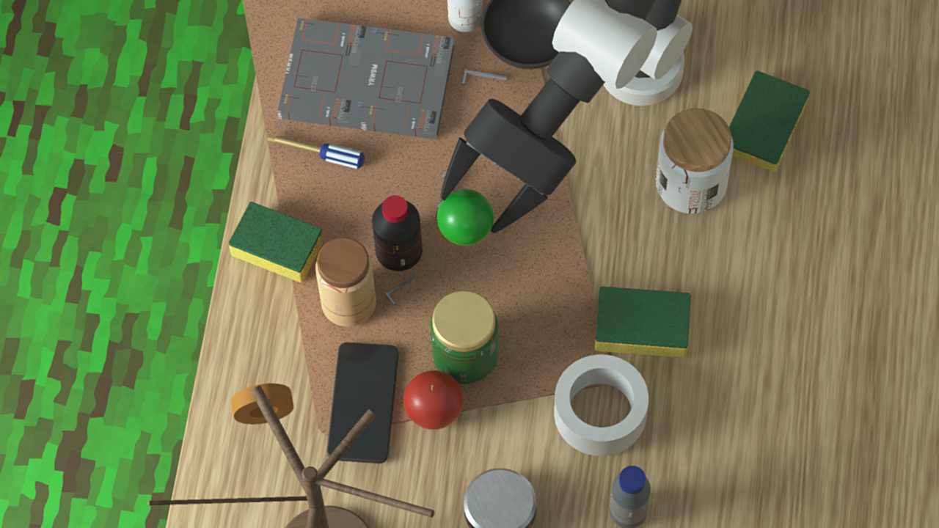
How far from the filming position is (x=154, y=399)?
3.922 m

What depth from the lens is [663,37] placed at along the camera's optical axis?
305.5 cm

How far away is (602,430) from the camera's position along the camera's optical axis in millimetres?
2920

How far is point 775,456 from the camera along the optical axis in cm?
295.7

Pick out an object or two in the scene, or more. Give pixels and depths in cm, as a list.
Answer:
- can (499, 500): 290.2 cm
- book (366, 78): 316.4 cm

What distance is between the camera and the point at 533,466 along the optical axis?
2.957 m

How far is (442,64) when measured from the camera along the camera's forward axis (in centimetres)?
317.1

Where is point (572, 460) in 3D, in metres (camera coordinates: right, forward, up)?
(0.123, 2.960, -0.233)

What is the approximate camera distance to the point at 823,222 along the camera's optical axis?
3090 millimetres

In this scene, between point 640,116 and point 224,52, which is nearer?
point 640,116

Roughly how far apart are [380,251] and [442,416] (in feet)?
0.773

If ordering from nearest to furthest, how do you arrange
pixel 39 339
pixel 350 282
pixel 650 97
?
1. pixel 350 282
2. pixel 650 97
3. pixel 39 339

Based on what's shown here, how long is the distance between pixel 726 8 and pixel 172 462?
121.1cm

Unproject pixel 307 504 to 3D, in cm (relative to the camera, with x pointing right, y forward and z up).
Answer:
(-19.2, 294.1, -28.4)

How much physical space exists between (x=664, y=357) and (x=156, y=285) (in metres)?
1.240

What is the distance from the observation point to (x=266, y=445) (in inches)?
117.09

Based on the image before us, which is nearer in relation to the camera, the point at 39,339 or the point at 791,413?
the point at 791,413

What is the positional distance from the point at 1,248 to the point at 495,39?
1.190 meters
